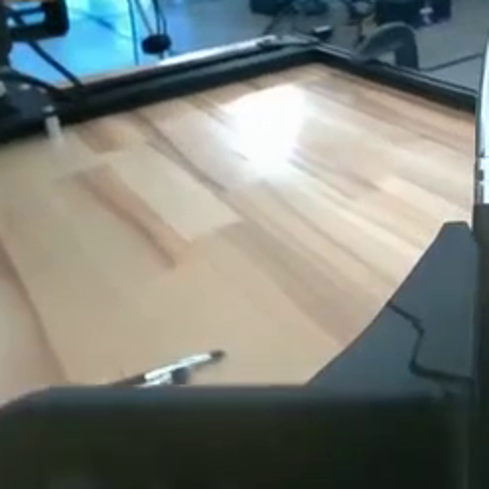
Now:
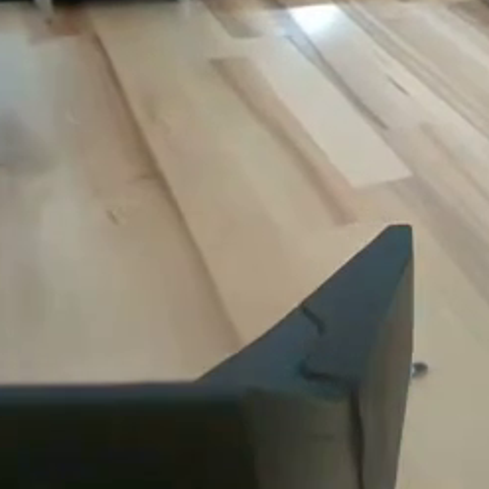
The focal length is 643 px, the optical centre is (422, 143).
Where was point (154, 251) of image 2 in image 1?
out of view
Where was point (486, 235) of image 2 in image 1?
[299, 250]
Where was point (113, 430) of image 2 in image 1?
on the gripper
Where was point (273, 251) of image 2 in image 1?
[103, 302]
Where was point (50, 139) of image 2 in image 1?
out of view
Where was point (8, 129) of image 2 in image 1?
out of view
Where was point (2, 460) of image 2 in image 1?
on the gripper
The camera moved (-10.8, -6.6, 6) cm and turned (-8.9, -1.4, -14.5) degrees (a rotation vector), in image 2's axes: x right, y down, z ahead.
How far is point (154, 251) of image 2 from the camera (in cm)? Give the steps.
In image 1: out of view, so can't triangulate
Depth by eye ≈ 29.8 cm
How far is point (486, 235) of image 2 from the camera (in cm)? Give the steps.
In image 1: (299, 250)
Lens distortion: small
Corrected for the turn = (299, 250) rotated by (8.9, 1.4, 14.5) degrees = (306, 118)
Disparity in x = 306 − 486 = -180 px
Pixels from centre = 306 − 422 = -116 px
Depth = (focal length × move right − pixels from centre × move ahead) ÷ disparity = (643 × (-10.8) − (-116) × 6) ÷ (-180) = (-6944.4 − (-696)) ÷ (-180) = -6248.4 ÷ (-180) = 34.7 cm
